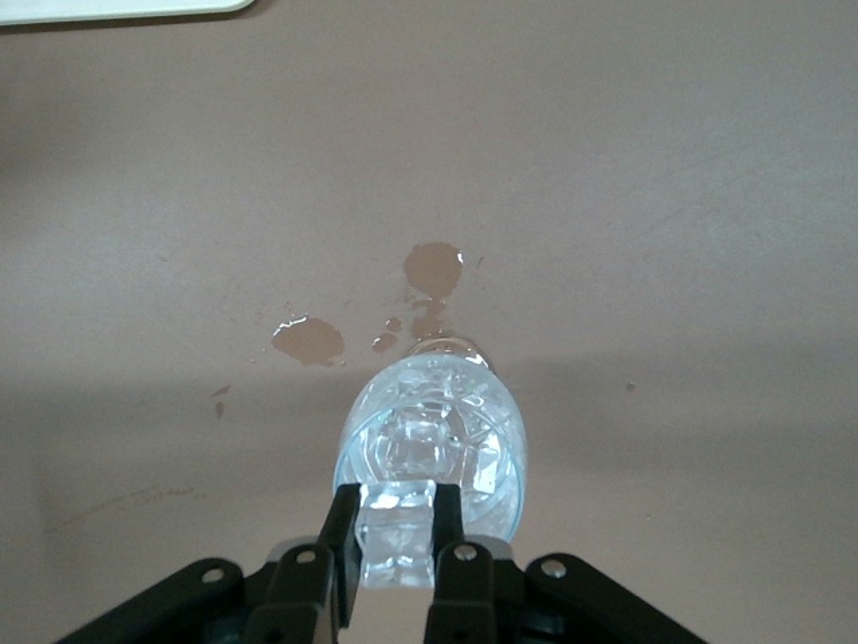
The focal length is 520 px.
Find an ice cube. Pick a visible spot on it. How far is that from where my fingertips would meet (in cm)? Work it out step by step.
Where the fingertips would meet: pixel (397, 513), depth ≈ 16.4 cm
Ice cube: pixel (398, 548), depth ≈ 14.0 cm
Ahead = object depth − fingertip depth = 14.0 − 16.4 = -2.4 cm
Right of the fingertips ≈ 0.2 cm
Down from the fingertips ≈ 0.1 cm
Straight-line distance = √(ahead² + right² + down²) = √((-2.4)² + 0.2² + 0.1²) = 2.4 cm
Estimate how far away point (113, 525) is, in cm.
38.8
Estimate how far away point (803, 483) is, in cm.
35.6
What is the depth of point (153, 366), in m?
0.378
